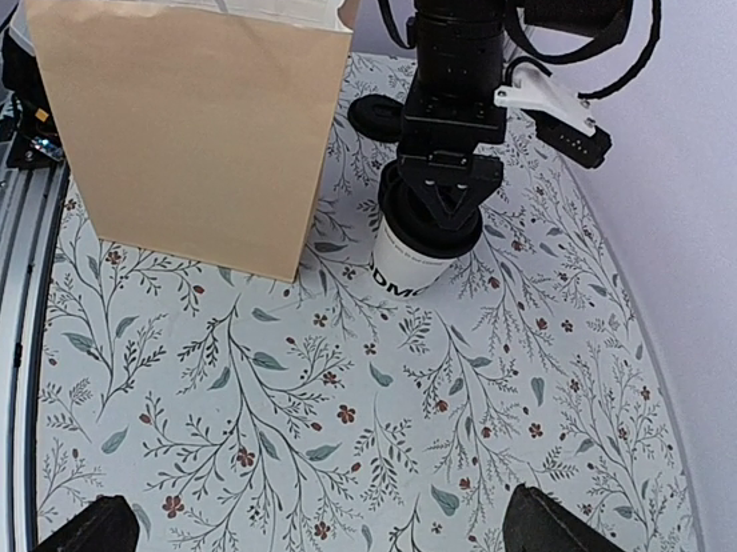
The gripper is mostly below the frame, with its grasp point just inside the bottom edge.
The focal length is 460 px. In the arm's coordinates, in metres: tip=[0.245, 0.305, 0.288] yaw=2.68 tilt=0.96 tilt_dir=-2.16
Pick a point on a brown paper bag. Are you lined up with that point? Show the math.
Brown paper bag: pixel (192, 111)
Going straight down, the gripper lands at: (258, 524)
Error right in the picture ~ -0.061 m
Error up in the picture ~ 0.238 m
Picture right, in the arm's axes = (cos(yaw), sin(yaw)) = (cos(2.68), sin(2.68)) = (-0.895, 0.445)
Picture up, in the arm's axes = (-sin(yaw), cos(yaw)) = (-0.445, -0.895)
Move = error right * picture right + error up * picture up = -0.061 * (-0.895, 0.445) + 0.238 * (-0.445, -0.895) = (-0.051, -0.240) m
Goal = tip + move = (0.245, 0.305) + (-0.051, -0.240) = (0.194, 0.065) m
Length of the move = sqrt((-0.051)**2 + (-0.240)**2) = 0.245 m
Lined up (within 0.02 m)? 0.245 >= 0.02, so no
